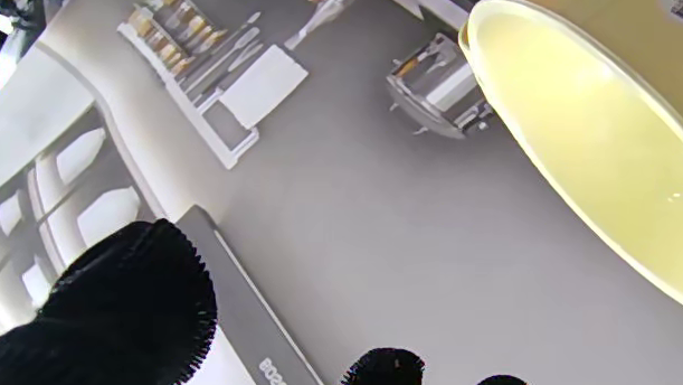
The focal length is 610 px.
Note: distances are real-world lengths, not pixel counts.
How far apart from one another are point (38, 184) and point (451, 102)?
0.565m

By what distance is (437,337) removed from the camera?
1.622 feet

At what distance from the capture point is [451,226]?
0.539 meters

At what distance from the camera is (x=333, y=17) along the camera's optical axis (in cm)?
74.6

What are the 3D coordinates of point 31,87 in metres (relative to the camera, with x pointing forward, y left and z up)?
(0.974, 0.439, 0.144)

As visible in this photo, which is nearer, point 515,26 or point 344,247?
point 515,26

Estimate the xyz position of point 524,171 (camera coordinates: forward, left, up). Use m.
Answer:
(0.531, -0.163, 0.018)

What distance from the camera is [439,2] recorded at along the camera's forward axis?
2.233 ft

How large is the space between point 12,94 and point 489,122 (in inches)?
29.33

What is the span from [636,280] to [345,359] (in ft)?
0.818

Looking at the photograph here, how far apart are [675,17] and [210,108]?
68.0 centimetres

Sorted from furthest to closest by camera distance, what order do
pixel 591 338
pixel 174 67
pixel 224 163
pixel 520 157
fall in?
pixel 174 67 → pixel 224 163 → pixel 520 157 → pixel 591 338

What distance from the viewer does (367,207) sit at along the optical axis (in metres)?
0.589

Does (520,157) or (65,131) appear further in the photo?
(65,131)

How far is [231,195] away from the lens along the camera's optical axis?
0.678m

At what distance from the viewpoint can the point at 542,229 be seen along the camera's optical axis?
0.498 metres

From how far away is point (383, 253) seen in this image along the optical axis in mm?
556

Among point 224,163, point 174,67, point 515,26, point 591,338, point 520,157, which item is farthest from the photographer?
point 174,67

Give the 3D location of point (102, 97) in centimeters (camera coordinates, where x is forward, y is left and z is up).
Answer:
(88.0, 31.0, 11.9)

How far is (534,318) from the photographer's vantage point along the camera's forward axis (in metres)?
0.465

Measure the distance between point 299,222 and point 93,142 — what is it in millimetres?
363

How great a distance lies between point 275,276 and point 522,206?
244mm
